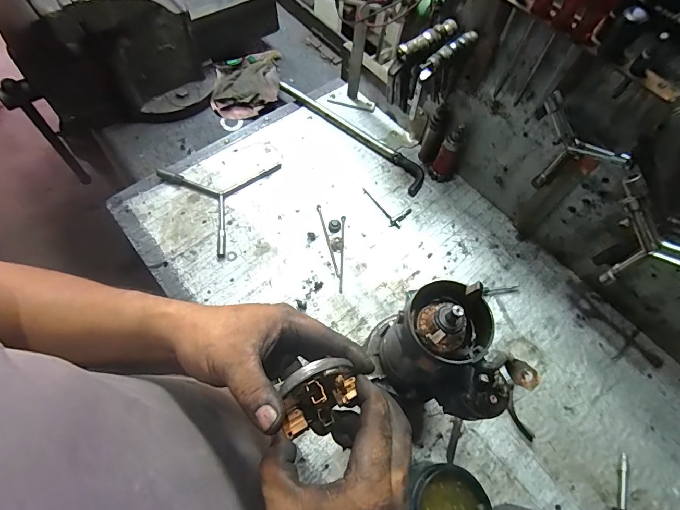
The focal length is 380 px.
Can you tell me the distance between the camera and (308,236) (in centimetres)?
68.2

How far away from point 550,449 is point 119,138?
0.943m

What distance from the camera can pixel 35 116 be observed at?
737mm

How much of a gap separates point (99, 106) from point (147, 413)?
722 millimetres

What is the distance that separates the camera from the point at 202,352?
294 mm

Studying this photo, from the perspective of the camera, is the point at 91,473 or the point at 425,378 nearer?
the point at 91,473

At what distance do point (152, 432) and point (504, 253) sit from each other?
24.69 inches

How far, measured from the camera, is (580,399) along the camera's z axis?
59.4 centimetres

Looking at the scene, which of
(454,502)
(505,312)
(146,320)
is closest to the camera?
(146,320)

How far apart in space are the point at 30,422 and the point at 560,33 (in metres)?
0.623

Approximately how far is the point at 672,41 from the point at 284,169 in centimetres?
58.6

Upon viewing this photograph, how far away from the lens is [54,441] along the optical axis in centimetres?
20.6

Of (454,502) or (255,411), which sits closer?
(255,411)

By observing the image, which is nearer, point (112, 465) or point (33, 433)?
point (33, 433)

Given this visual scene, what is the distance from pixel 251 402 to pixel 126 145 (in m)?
0.709

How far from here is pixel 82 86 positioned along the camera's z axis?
2.301ft

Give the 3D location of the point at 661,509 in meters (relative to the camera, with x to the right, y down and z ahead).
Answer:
(0.441, 0.349, 0.538)

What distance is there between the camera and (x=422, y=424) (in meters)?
0.567

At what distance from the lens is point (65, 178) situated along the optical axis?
1574 millimetres

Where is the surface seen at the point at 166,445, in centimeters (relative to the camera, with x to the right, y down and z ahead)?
(-12.3, 13.4, 27.0)

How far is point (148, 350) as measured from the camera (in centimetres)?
32.7

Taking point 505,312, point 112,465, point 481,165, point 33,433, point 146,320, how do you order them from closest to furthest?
point 33,433
point 112,465
point 146,320
point 505,312
point 481,165

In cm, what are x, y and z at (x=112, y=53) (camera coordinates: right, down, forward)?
(-40.0, -35.4, 65.2)
